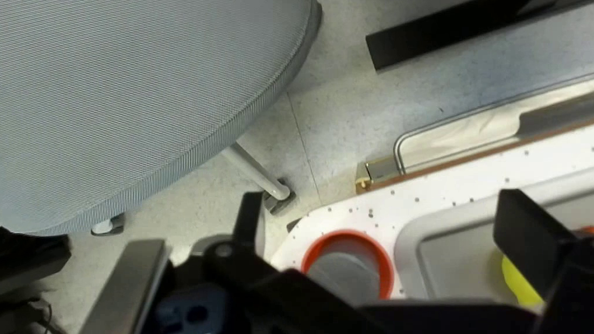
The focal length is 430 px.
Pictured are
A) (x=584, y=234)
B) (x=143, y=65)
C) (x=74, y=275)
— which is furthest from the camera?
(x=74, y=275)

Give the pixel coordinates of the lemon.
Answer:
(518, 285)

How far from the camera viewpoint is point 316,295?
0.09 meters

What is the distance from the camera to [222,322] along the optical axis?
0.12m

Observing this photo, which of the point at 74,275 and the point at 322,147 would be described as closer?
the point at 322,147

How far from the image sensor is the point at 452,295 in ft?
1.18

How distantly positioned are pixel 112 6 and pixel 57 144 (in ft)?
0.51

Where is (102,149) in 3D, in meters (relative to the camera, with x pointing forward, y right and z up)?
(0.445, -0.199, 0.018)

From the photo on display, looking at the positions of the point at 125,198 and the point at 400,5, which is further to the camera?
the point at 400,5

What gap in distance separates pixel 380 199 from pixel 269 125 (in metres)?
0.60

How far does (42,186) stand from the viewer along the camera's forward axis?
45.8 cm

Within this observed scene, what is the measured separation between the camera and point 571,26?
773 millimetres

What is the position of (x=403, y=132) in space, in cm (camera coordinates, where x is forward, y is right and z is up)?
(82.8, 20.8, 6.8)

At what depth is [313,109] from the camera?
863 mm

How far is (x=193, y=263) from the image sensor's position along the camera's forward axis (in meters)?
0.12

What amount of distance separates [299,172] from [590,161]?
618 mm

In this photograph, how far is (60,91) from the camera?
0.45 m

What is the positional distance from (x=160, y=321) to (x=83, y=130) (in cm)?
39.9
